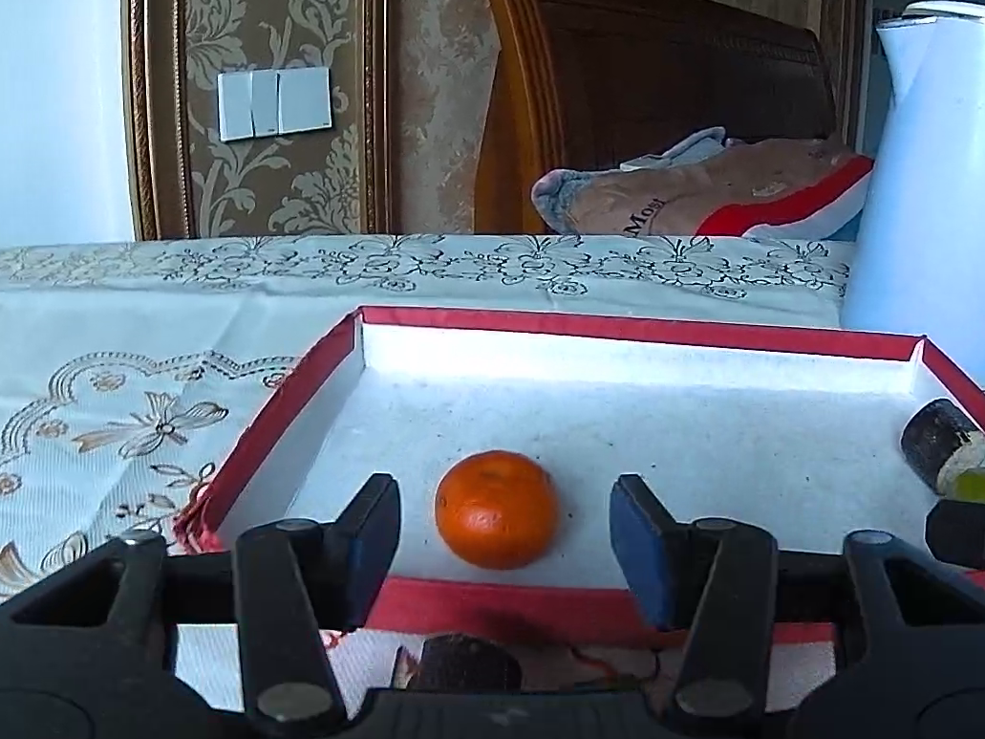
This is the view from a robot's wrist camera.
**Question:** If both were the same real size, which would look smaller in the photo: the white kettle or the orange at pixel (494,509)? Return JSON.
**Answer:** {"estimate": "the white kettle"}

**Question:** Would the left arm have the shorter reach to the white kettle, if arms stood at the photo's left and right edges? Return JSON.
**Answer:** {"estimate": "no"}

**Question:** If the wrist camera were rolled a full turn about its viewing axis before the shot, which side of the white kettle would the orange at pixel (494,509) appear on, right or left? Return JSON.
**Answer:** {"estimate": "left"}

